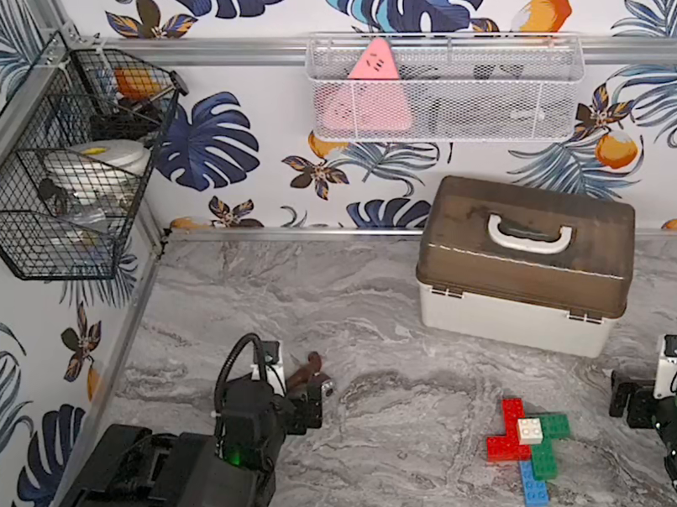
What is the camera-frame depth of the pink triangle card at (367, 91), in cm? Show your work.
Edges: (367, 49), (367, 133)
Physical size: about 11.8 cm
Apparent size = 133 - 49 = 84 px
Focal length: about 630 px
Distance = focal length * physical size / apparent size = 630 * 11.8 / 84 = 88.5 cm
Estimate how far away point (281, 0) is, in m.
0.907
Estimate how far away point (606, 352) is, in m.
1.050
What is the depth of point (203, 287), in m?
1.166
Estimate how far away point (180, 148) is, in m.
1.122
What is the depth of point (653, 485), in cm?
91.7
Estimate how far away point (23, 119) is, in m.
0.820
